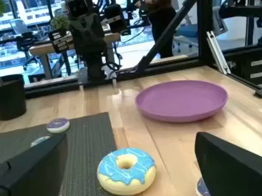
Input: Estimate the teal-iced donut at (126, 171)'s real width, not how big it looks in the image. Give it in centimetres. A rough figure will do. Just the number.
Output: 8
